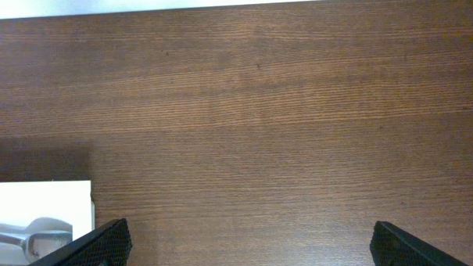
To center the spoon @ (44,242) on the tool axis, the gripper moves 9.0 inches to the left and 5.9 inches down.
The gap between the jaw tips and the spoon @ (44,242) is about 12.0 inches.
